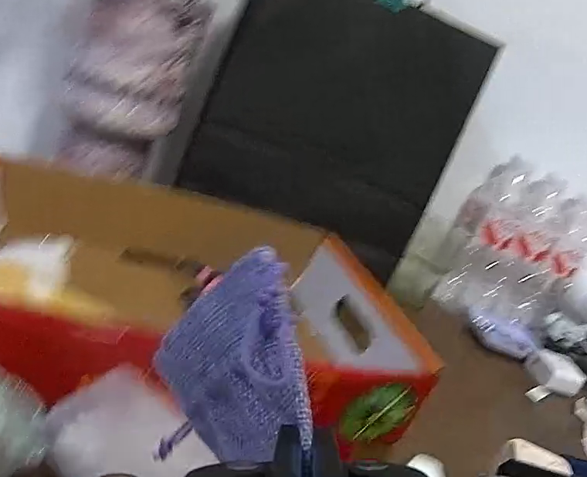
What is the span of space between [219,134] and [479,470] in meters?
0.392

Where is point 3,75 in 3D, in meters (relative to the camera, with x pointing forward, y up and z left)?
(0.613, 0.202, 0.346)

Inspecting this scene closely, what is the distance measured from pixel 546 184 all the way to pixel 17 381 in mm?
679

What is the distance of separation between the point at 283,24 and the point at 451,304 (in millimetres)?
433

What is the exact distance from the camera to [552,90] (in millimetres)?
697

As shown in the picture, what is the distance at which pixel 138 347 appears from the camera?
0.973 feet

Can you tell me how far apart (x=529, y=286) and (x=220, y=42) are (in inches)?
20.40

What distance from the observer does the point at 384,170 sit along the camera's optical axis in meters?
0.597

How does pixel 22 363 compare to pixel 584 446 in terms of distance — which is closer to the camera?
pixel 22 363

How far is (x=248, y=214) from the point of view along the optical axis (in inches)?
21.31

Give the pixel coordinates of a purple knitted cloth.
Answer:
(239, 367)

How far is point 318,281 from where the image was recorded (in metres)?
0.555

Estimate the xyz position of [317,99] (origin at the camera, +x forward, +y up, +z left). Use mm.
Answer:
(570, 140, -23)

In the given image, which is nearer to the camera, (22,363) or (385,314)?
(22,363)

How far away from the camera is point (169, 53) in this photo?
20.63 inches

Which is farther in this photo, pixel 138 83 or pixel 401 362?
pixel 138 83

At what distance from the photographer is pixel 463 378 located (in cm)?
57.5

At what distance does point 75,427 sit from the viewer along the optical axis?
248mm
